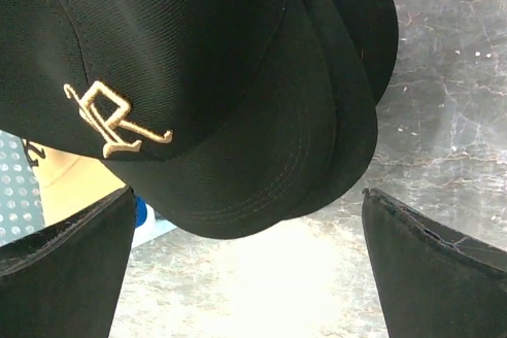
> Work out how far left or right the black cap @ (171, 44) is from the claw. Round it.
3 cm left
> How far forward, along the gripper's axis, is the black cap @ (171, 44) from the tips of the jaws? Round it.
4 cm
